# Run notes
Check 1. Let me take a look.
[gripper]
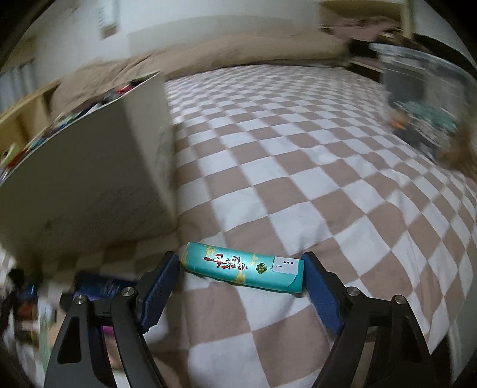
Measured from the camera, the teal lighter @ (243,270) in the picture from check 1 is 10 centimetres away.
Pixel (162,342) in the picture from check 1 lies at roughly 8 centimetres from the camera.
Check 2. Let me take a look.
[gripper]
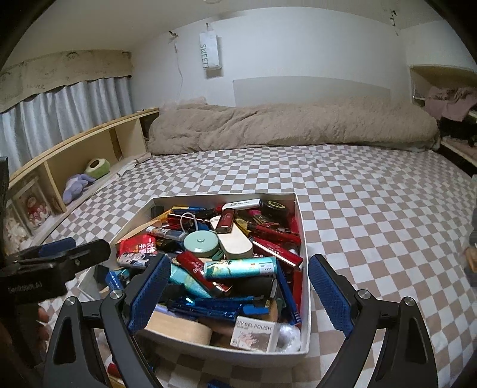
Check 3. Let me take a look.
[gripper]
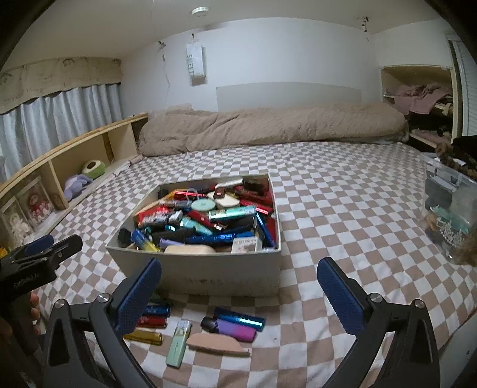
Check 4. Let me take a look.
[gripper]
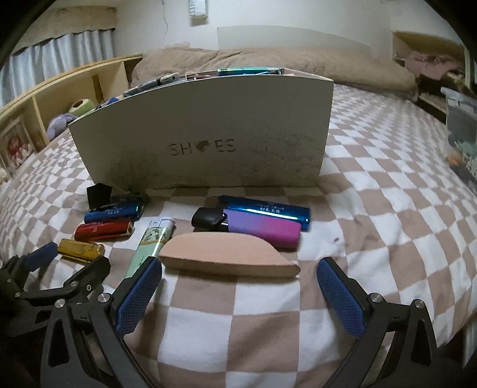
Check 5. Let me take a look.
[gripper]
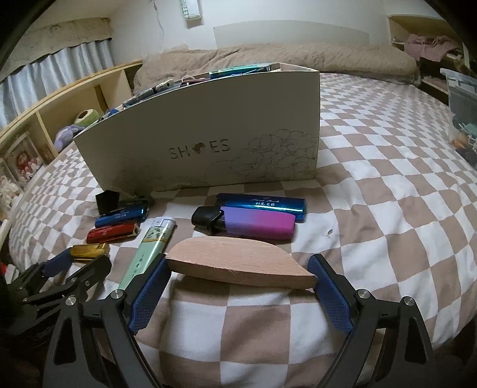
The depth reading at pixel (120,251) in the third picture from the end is 26 centimetres.
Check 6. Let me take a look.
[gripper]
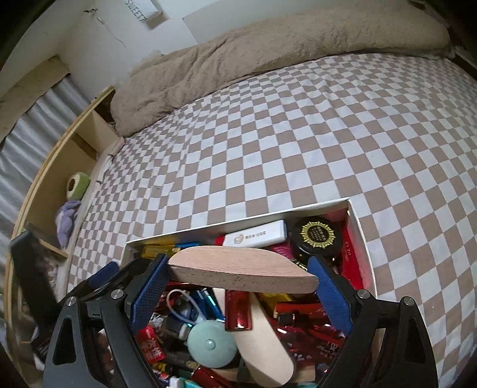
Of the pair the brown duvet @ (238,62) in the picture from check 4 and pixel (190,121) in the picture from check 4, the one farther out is the brown duvet @ (238,62) in the picture from check 4.
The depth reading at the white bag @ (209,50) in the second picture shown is 86 centimetres.
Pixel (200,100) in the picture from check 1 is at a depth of 39 centimetres.
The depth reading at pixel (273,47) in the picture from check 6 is 50 centimetres.
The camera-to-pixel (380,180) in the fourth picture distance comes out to 17 centimetres.
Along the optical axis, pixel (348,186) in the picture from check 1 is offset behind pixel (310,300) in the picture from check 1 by 6 centimetres.
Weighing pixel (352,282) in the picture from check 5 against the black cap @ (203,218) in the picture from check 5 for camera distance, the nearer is pixel (352,282) in the picture from check 5.
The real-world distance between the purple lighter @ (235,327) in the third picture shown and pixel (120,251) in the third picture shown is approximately 22 centimetres.
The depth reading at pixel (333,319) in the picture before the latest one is 7 centimetres.
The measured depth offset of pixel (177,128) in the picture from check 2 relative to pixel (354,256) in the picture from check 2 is 69 centimetres.
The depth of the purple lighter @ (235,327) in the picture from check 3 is 22 centimetres.
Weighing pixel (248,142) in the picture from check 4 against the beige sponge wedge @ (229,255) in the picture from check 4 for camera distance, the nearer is the beige sponge wedge @ (229,255) in the picture from check 4.
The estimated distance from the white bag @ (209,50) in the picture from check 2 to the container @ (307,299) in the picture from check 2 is 131 centimetres.
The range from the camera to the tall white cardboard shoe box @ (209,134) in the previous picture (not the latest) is 16 centimetres.
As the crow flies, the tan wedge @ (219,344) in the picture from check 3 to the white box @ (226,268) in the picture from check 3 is 11 centimetres.
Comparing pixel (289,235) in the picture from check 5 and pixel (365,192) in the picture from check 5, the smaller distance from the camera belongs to pixel (289,235) in the picture from check 5.
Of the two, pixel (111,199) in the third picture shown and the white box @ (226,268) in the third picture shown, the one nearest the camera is the white box @ (226,268) in the third picture shown.
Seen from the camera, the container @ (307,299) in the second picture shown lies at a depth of 15 centimetres.
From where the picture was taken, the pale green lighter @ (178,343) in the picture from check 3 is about 20 centimetres away.
